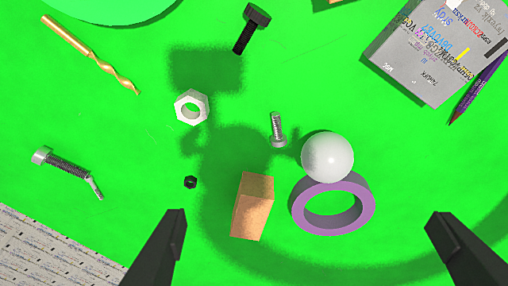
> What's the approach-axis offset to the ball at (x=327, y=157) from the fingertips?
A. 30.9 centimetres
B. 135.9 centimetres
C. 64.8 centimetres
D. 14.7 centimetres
D.
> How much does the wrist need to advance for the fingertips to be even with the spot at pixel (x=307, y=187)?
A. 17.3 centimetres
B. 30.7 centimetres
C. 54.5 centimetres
A.
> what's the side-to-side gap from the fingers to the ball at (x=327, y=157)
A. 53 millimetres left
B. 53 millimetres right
B.
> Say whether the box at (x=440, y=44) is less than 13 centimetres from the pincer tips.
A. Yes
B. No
B.
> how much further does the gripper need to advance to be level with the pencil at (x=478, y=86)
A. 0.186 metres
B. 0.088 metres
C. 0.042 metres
A.
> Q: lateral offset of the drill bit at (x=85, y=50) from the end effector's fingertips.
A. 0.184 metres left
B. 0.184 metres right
A.
